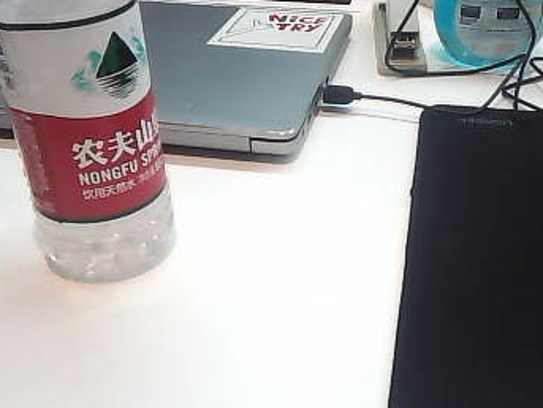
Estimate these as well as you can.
Prompt: The bottle at (92, 130) — depth, in cm? Answer in JSON.
Response: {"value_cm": 30.4}

Prompt: I'd like the distance from the camera to the surface at (97, 397). I need it in cm. Answer in JSON.
Response: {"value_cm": 28.6}

Prompt: How far off is the surface at (440, 57) from the surface at (97, 397), in cm? Answer in JSON.
Response: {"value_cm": 39.0}

Prompt: Please compute the straight-line distance between the bottle at (92, 130) and the surface at (274, 203). I need it in cm. Answer in JSON.
Response: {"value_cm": 12.5}

Prompt: please estimate depth for the surface at (255, 84)
I need it in cm. Answer in JSON.
Response: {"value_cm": 48.3}

